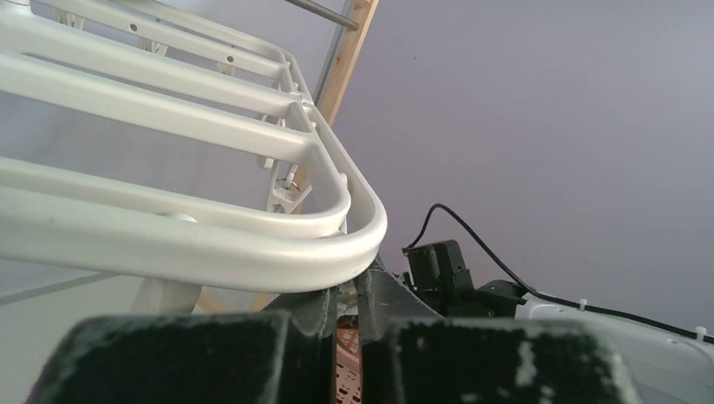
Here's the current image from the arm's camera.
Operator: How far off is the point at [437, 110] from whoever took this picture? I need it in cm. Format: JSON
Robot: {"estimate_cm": 75.6}
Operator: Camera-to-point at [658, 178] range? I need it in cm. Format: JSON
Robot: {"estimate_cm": 59.0}
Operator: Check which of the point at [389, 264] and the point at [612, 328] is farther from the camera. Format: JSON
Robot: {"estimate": "point at [389, 264]"}
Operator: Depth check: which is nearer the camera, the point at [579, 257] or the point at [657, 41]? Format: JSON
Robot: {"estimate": "point at [657, 41]"}
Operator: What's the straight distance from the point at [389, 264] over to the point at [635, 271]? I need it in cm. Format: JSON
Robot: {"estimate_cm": 46.1}
